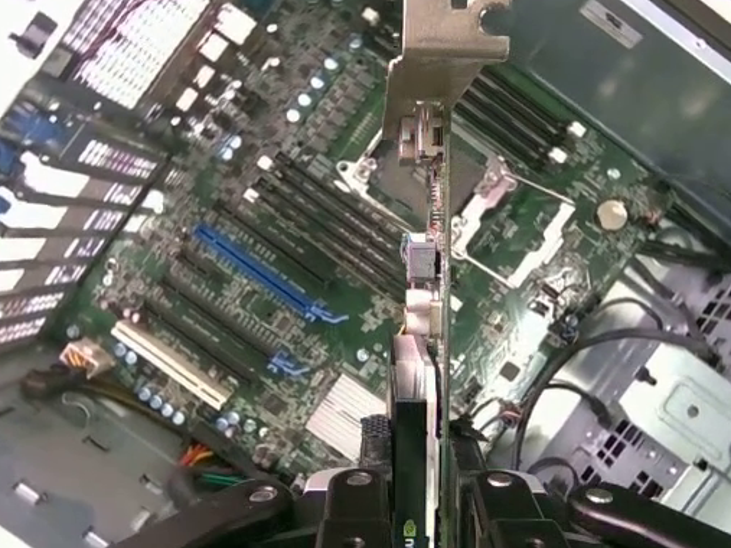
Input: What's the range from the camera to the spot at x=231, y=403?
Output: 0.382 meters
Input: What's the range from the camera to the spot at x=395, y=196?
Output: 0.371 meters
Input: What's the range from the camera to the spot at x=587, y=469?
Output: 0.380 meters
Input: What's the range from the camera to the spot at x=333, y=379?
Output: 0.379 meters
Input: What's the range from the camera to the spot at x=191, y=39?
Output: 0.340 meters
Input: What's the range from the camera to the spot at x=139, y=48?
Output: 0.304 meters
